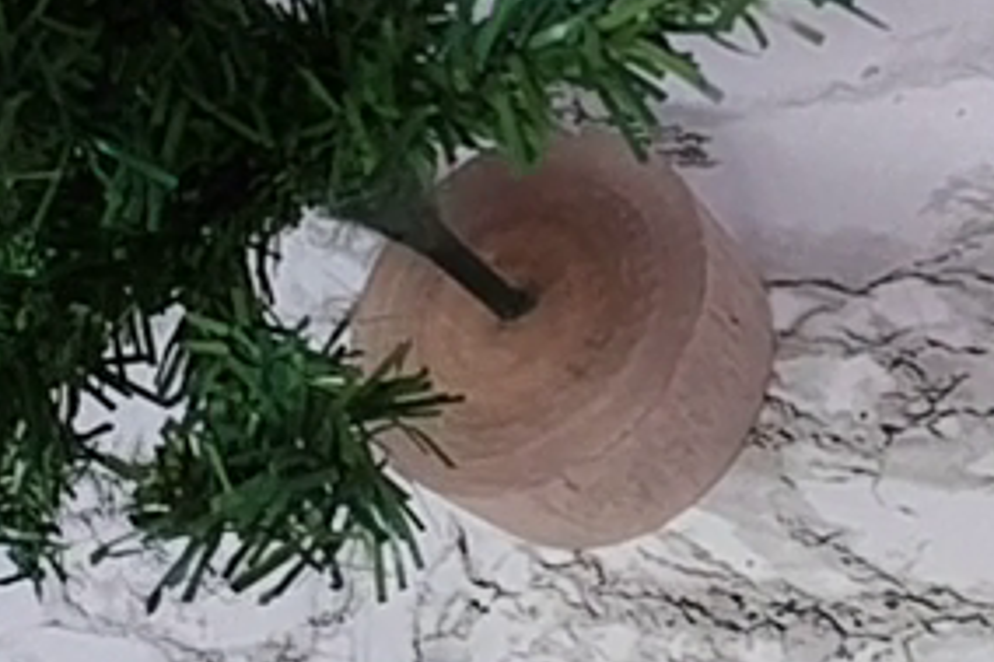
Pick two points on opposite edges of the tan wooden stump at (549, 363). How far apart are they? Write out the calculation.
True span ~ 9.7 cm
Edges: (429, 484), (701, 212)
Apparent span = sqrt((701 - 429)**2 + (484 - 212)**2) = 385 px
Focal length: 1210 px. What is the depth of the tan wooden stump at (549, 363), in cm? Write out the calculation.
Depth = focal length * true span / apparent span = 1210 * 9.7 / 385 = 30.5 cm
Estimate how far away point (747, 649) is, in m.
0.276
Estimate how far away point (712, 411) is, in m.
0.290
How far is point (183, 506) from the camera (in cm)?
15.5
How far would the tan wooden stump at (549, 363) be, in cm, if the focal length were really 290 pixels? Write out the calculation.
Depth = focal length * true span / apparent span = 290 * 9.7 / 385 = 7.3 cm
